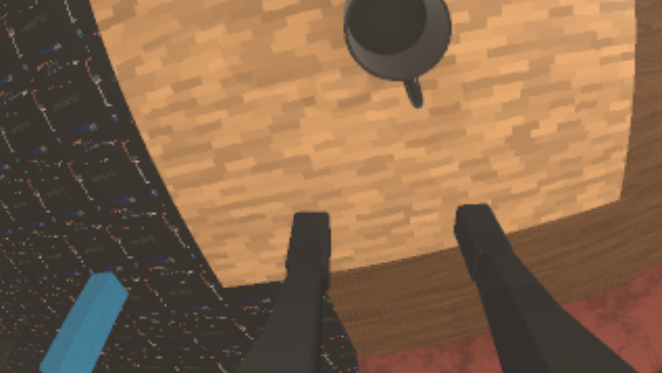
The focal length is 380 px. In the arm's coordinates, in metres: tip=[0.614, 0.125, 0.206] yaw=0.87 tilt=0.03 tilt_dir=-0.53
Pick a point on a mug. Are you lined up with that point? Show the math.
Mug: at (396, 30)
Where the gripper would land: (362, 68)
Offset right in the picture ≈ 0.035 m
Offset up in the picture ≈ 0.015 m
Picture right, in the arm's axes = (cos(yaw), sin(yaw)) = (cos(0.87), sin(0.87)) = (0.645, 0.764)
Picture up, in the arm's axes = (-sin(yaw), cos(yaw)) = (-0.764, 0.645)
Move = offset right * picture right + offset up * picture up = 0.035 * (0.645, 0.764) + 0.015 * (-0.764, 0.645) = (0.011, 0.036) m
Target = tip + move = (0.614, 0.125) + (0.011, 0.036) = (0.625, 0.161) m
Distance to move = sqrt(0.011^2 + 0.036^2) = 0.038 m
Lined up (within 0.02 m)? 0.038 >= 0.02, so no
